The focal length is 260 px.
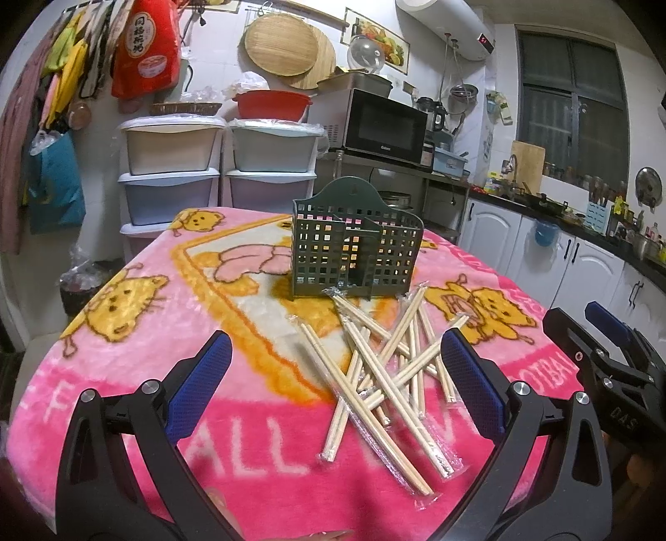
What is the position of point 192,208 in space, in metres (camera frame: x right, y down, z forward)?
(-0.412, -0.169, 0.666)

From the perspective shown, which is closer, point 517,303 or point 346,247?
point 346,247

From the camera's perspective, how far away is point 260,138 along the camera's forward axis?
72.7 cm

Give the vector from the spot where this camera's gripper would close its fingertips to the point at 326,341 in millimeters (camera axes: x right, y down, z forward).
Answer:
(-6, 46, 136)

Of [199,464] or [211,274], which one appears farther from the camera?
[211,274]

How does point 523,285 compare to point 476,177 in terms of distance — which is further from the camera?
point 476,177

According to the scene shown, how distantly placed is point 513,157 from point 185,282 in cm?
213.5

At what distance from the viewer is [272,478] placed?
4.76 inches

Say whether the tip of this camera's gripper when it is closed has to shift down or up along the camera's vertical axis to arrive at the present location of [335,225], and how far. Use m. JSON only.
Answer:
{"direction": "up", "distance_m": 0.083}

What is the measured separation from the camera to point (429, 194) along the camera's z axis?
184.0 cm

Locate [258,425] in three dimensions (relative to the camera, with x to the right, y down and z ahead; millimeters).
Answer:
(-56, 120, 160)

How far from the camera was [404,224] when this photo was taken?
0.380 m

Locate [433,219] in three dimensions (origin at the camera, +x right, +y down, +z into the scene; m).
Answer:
(0.781, -0.358, 1.852)

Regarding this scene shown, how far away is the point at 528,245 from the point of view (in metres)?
1.299

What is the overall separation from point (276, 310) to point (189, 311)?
0.110 meters

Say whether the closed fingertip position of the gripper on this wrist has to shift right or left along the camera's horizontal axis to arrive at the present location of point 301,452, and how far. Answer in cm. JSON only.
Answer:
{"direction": "left", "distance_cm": 2.1}

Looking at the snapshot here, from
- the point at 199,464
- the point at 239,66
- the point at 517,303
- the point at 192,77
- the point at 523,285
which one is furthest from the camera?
the point at 523,285

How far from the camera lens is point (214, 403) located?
16.9cm

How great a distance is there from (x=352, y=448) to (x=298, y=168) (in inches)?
34.46

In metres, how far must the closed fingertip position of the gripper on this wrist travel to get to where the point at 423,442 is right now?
0.110

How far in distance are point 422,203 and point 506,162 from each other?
781mm

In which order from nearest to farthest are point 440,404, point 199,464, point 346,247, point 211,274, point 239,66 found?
point 199,464 < point 440,404 < point 346,247 < point 211,274 < point 239,66

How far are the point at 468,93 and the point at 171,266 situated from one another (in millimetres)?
2236

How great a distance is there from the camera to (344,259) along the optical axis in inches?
13.28

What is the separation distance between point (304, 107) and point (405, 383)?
945 mm

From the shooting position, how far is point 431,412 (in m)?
0.185

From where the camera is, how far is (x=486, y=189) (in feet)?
6.091
